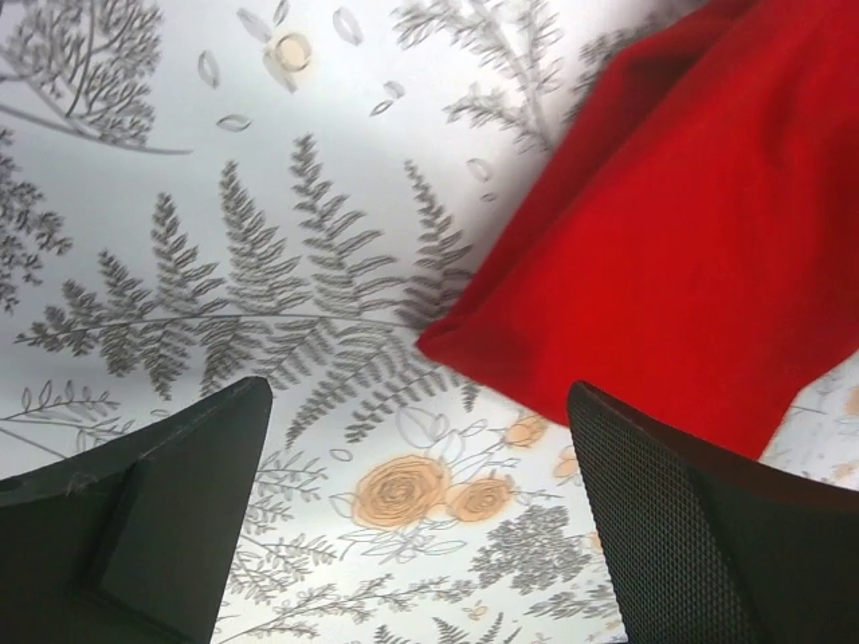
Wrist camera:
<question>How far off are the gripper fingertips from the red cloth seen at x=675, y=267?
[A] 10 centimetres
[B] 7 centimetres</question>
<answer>A</answer>
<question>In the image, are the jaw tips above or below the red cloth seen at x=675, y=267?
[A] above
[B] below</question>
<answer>B</answer>
